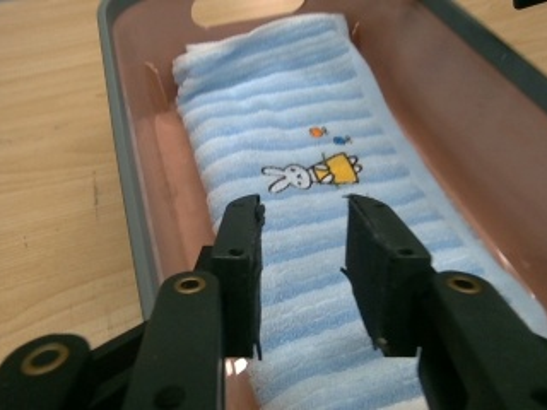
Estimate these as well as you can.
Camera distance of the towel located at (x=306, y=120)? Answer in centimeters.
About 24.9 cm
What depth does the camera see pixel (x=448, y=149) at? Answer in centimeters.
About 23.7 cm
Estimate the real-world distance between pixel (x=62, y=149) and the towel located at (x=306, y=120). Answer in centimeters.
About 17.5 cm
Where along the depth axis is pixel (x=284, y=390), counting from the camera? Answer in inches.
About 6.1 in
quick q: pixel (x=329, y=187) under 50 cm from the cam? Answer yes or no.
Yes
